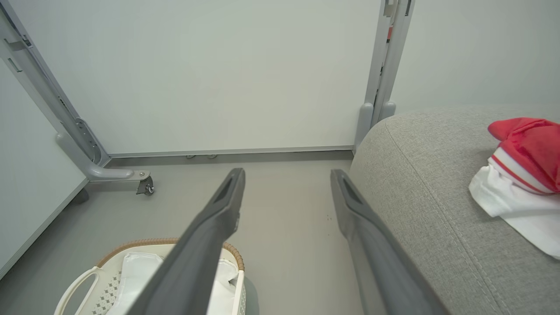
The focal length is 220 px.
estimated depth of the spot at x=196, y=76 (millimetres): 624
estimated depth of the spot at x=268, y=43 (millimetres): 567
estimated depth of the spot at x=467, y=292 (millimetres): 186
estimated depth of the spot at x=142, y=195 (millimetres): 747
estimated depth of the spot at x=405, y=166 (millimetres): 308
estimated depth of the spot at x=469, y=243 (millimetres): 204
